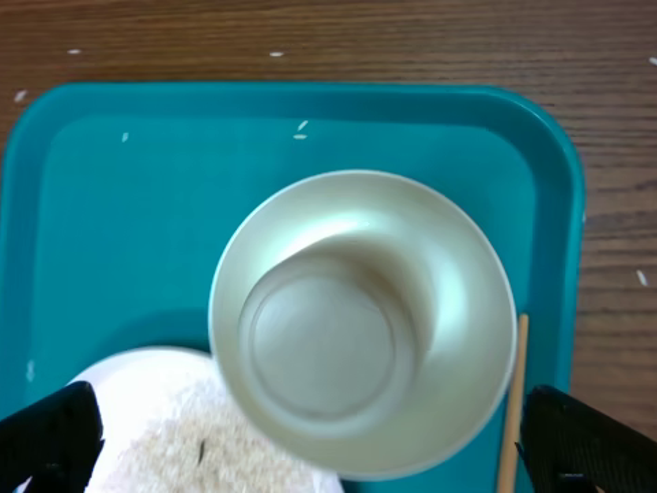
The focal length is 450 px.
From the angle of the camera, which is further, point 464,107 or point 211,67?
point 211,67

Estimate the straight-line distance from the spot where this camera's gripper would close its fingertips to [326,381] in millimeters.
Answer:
38

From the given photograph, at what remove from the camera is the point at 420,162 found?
213 millimetres

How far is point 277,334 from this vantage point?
0.136 m

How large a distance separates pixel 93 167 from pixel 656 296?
0.291 metres

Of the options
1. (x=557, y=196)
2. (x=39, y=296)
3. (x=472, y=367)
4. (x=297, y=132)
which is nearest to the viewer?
(x=472, y=367)

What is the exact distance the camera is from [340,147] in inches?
8.69

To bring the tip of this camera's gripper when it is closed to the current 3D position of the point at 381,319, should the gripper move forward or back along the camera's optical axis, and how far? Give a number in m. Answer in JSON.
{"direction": "forward", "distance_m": 0.034}

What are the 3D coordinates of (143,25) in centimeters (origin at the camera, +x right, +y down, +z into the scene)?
(-10.7, -12.7, 24.9)

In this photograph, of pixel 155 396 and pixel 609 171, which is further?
pixel 155 396

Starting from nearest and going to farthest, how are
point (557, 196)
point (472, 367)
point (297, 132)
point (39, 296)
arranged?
point (472, 367) → point (557, 196) → point (297, 132) → point (39, 296)

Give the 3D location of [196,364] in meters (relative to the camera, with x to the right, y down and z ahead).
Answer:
(-0.068, 0.061, 0.225)

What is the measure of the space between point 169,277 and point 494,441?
18.3cm

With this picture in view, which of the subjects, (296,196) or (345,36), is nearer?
(296,196)

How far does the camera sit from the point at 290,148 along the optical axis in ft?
0.741

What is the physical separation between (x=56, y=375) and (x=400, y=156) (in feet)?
0.766

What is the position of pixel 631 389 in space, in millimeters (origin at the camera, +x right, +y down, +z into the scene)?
(133, 63, 199)

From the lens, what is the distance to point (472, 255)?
6.44 inches

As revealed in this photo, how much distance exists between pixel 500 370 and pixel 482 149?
10.0 cm

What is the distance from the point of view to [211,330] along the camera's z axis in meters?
0.182

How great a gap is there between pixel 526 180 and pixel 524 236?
2.5 cm

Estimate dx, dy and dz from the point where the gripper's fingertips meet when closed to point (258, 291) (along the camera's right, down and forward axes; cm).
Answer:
(-1.8, -2.0, 4.4)

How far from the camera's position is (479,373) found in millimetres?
166

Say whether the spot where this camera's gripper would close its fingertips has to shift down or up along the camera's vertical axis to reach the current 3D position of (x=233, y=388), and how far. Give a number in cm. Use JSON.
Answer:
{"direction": "down", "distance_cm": 2.4}

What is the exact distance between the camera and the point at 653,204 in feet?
0.649

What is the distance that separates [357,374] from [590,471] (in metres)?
0.065

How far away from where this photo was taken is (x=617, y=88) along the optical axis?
7.91 inches
